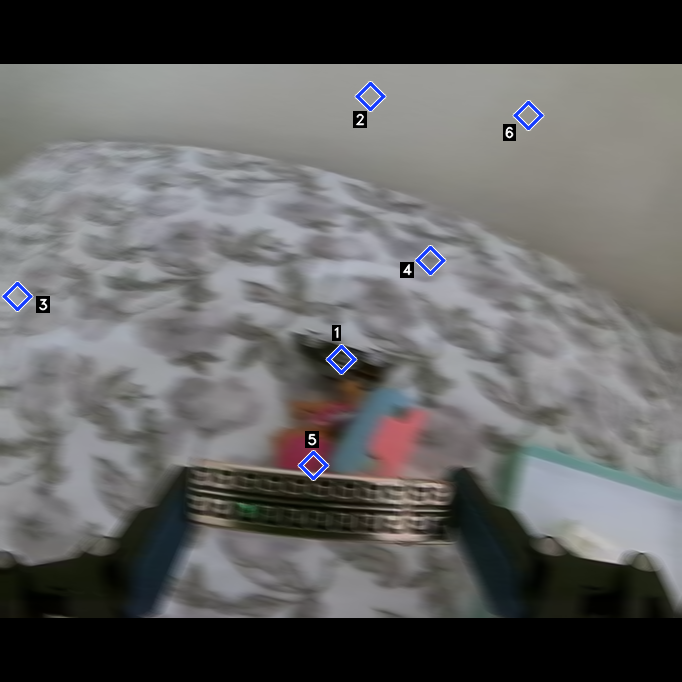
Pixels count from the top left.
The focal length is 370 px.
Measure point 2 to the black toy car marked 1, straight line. Straight line: 34.2 cm.
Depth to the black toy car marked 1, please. The camera is 25.0 cm from the black toy car marked 1.
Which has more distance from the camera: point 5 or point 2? Point 2 is more distant.
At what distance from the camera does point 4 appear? Around 36.3 cm.
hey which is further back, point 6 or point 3 My answer is point 6.
